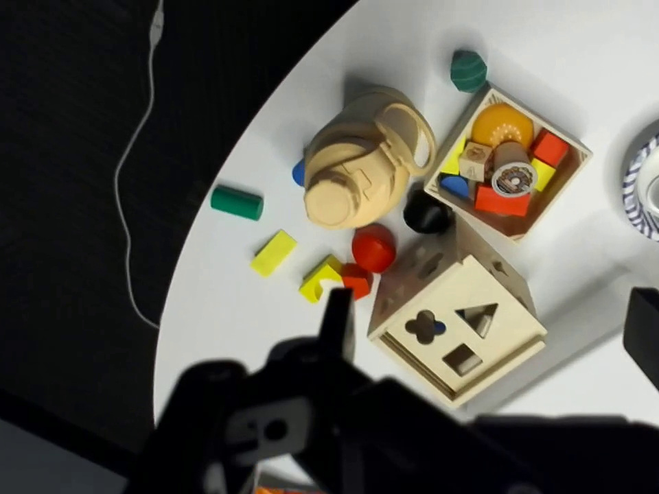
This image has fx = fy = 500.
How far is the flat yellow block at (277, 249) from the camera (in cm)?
71.4
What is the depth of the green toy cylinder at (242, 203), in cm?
62.3
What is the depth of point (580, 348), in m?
0.596
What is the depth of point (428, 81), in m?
0.580
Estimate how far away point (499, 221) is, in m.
0.615
